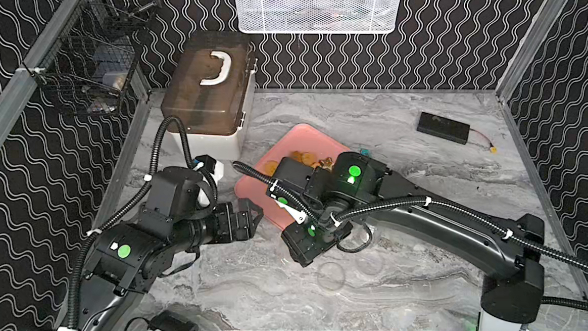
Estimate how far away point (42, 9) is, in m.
0.784
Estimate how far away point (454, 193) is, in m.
0.991
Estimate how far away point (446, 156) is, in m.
1.068
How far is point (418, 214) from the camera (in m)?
0.451
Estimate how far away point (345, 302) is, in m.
0.831
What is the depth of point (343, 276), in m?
0.859
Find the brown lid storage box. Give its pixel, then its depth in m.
(210, 85), 0.963 m
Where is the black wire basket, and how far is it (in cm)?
(87, 55), 95.6 cm
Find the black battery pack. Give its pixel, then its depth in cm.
(433, 125), 112.0 cm
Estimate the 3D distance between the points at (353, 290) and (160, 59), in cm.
87.0
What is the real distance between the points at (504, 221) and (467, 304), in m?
0.471
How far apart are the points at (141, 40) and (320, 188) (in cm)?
87.0
